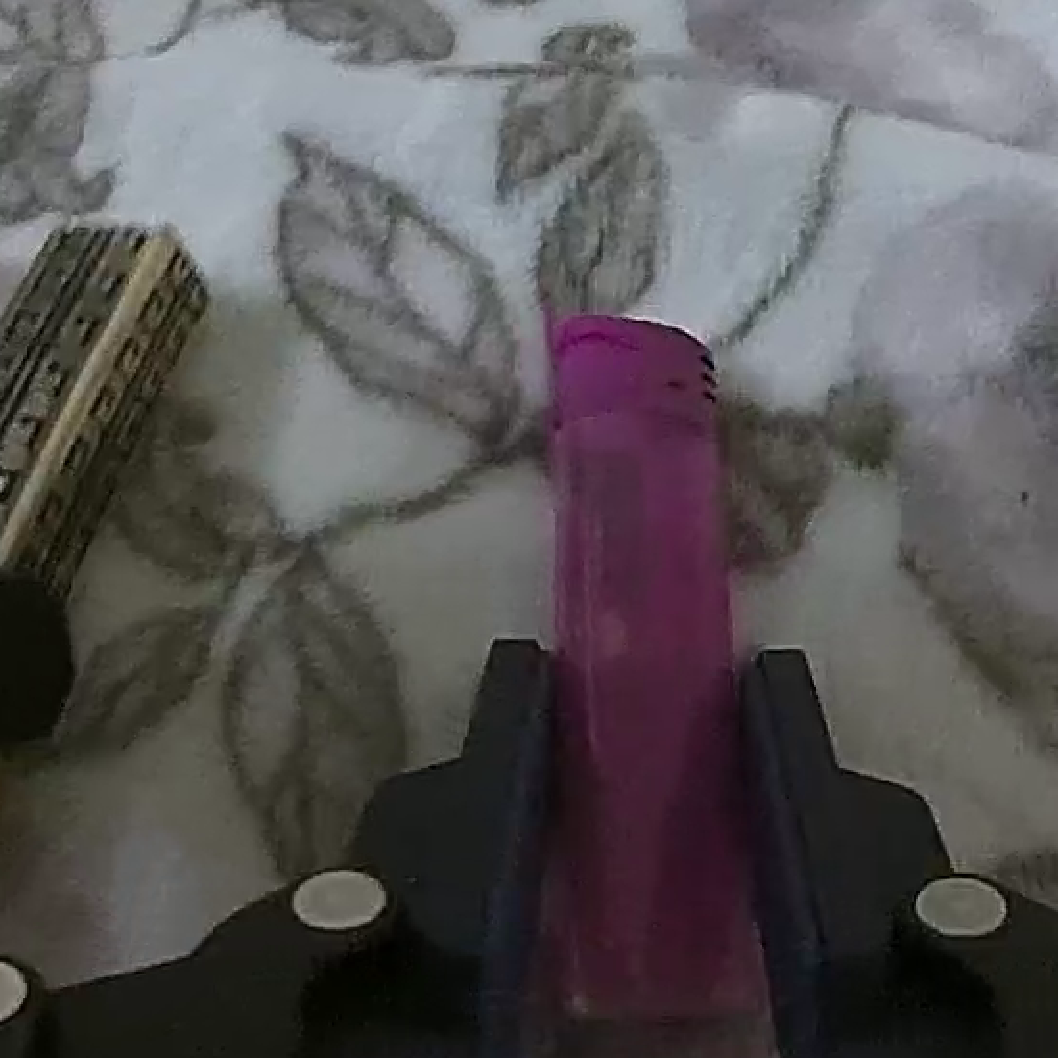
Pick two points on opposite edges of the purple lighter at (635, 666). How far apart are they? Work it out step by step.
True size ≈ 1.9 cm
Edges: (559, 672), (735, 659)
Apparent size = √((735 - 559)² + (672 - 659)²) = 176 px
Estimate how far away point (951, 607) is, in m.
0.136
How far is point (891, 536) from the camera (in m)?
0.141
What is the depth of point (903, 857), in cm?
8.6
